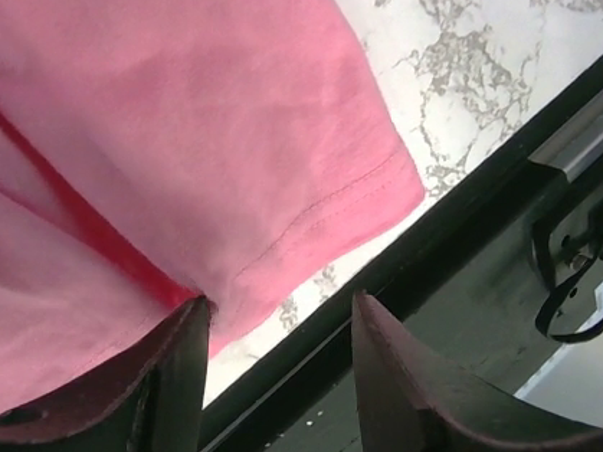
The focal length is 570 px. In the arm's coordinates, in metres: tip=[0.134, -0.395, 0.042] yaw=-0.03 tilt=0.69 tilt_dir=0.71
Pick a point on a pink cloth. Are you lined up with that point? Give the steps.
Pink cloth: at (82, 89)
Going straight down, the gripper lands at: (245, 281)
Error right in the picture: about -0.037 m
Error up in the picture: about 0.058 m
Picture right, in the arm's axes = (cos(yaw), sin(yaw)) = (cos(-0.03), sin(-0.03)) = (1.000, -0.030)
Picture up, in the arm's axes = (-sin(yaw), cos(yaw)) = (0.030, 1.000)
Move = error right * picture right + error up * picture up = -0.037 * (1.000, -0.030) + 0.058 * (0.030, 1.000) = (-0.035, 0.059) m
New position = tip + move = (0.134, -0.395) + (-0.035, 0.059) = (0.099, -0.336) m
Distance to move = sqrt((-0.035)^2 + 0.059^2) = 0.069 m
Lined up (within 0.02 m)? 0.069 >= 0.02, so no
